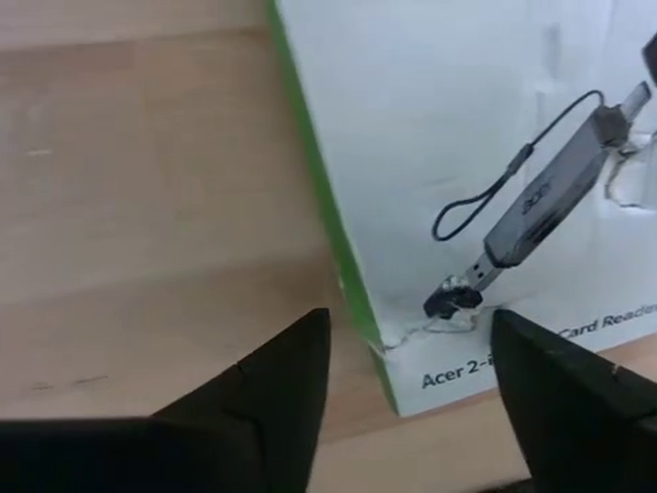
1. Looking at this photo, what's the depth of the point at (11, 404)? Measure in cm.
11.1 centimetres
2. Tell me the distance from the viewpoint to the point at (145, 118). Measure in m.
0.077 metres
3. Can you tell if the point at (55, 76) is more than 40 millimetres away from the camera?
yes
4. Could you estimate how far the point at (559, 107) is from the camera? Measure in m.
0.082 metres
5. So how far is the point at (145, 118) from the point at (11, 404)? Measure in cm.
8.1 centimetres
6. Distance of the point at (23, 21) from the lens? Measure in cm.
6.7 centimetres
